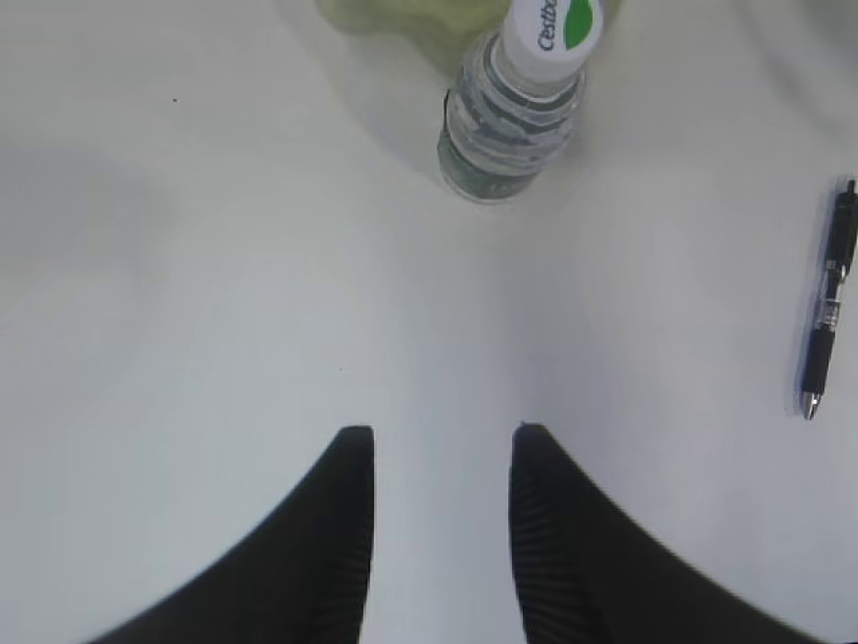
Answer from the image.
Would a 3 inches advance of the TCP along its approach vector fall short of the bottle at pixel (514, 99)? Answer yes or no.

yes

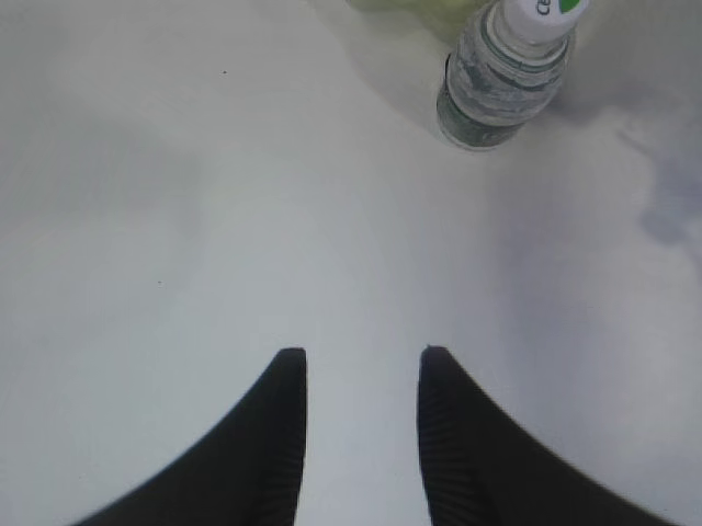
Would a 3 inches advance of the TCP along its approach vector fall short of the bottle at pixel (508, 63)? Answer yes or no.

yes

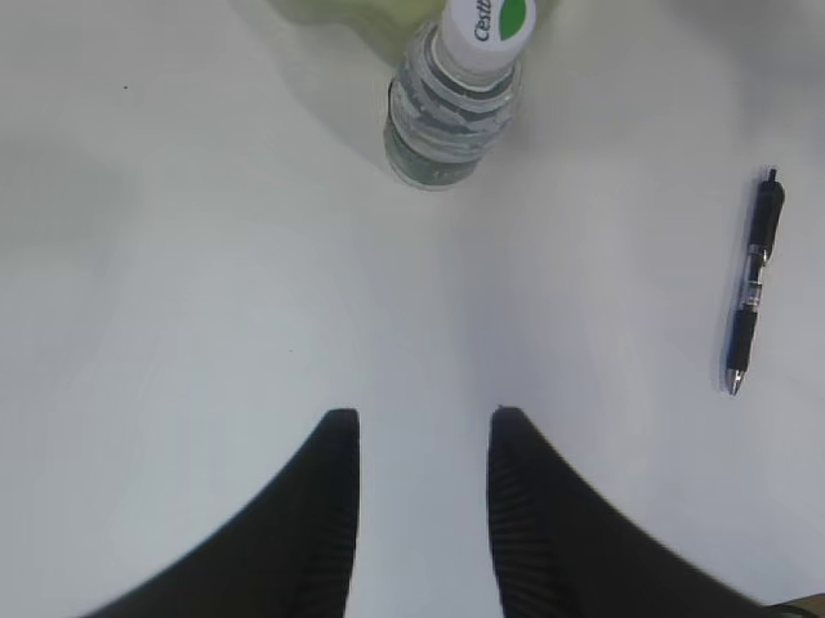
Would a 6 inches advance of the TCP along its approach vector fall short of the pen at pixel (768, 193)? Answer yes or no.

yes

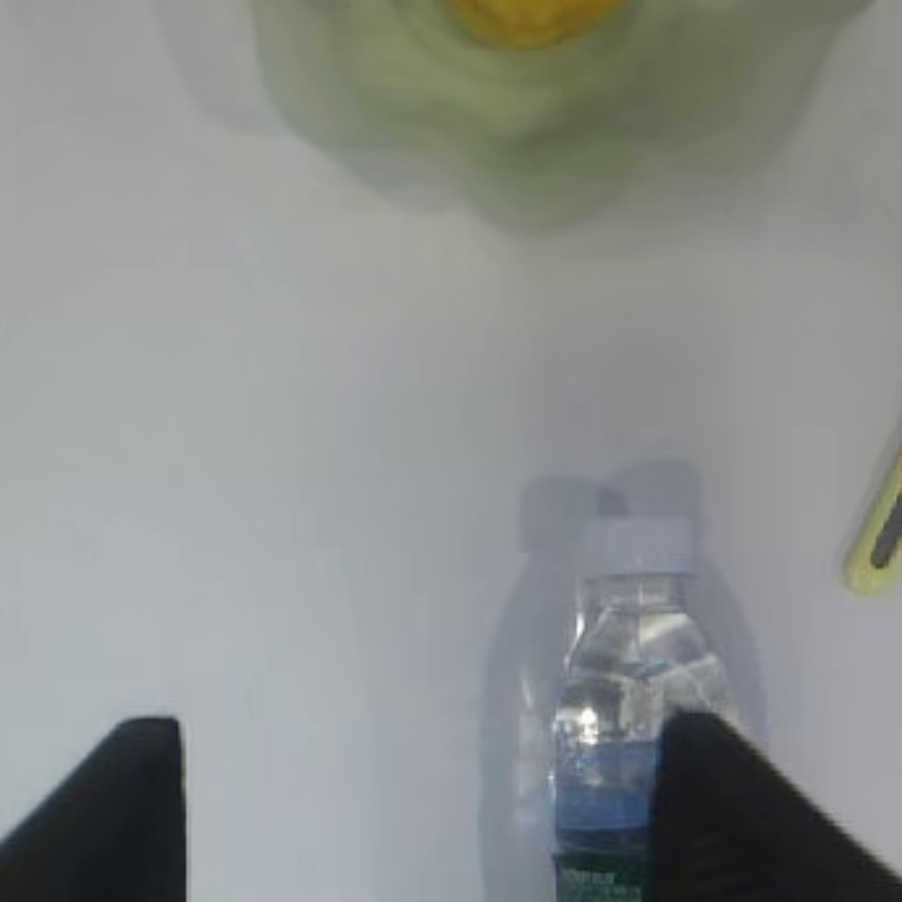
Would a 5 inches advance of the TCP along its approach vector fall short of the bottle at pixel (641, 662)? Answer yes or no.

yes

